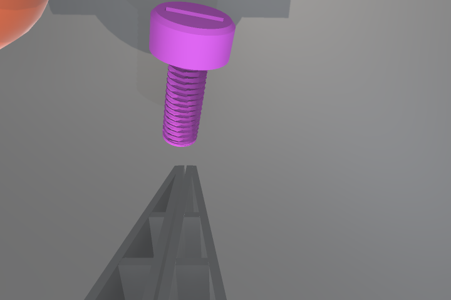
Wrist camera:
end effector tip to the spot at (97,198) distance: 13 centimeters
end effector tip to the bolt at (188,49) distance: 5 centimeters
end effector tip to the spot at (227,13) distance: 8 centimeters
